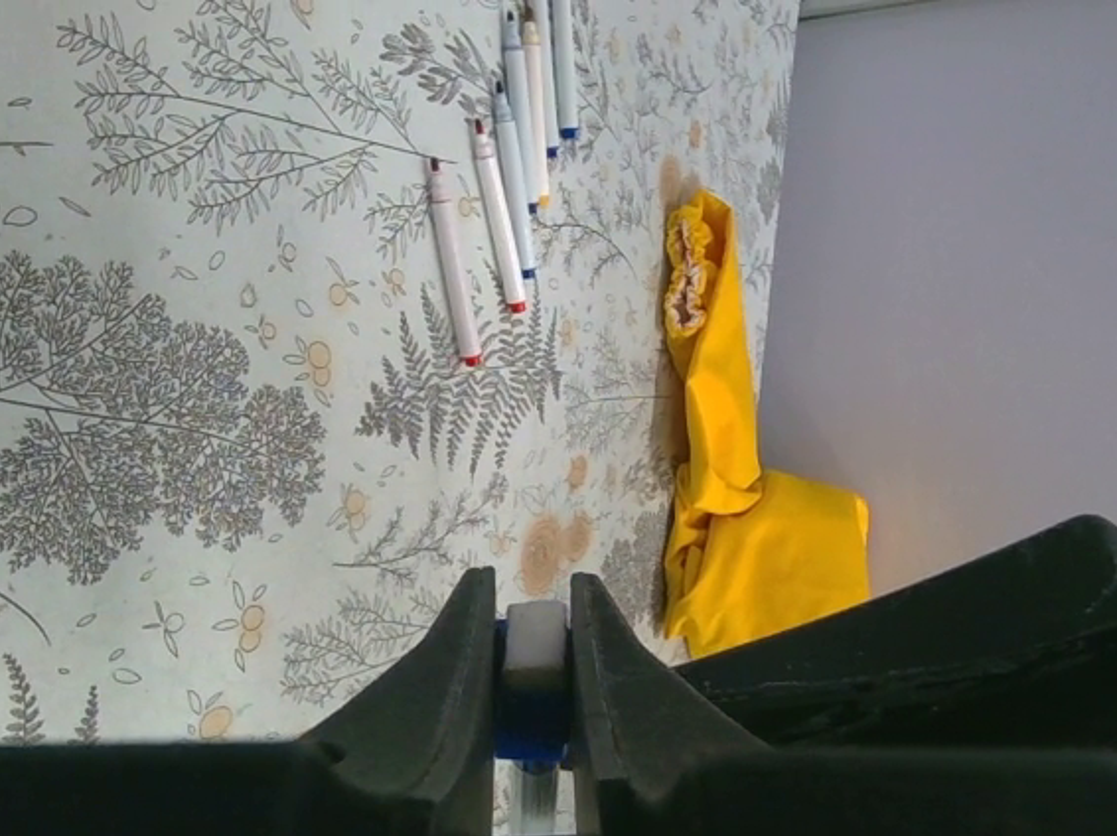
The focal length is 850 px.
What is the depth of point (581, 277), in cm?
46.8
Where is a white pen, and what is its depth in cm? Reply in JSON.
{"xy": [498, 221], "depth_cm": 38.4}
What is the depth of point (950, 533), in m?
0.749
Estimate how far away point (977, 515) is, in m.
0.738
